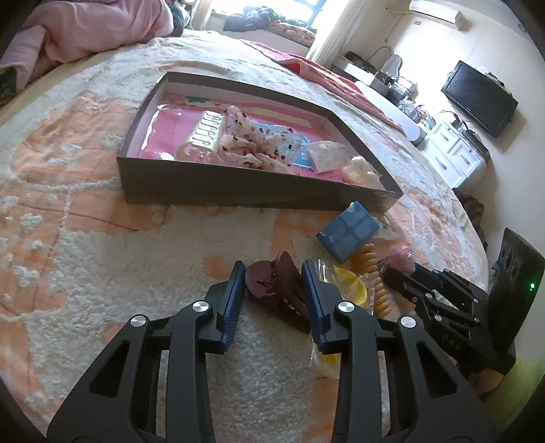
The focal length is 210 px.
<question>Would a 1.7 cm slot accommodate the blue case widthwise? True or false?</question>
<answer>false</answer>
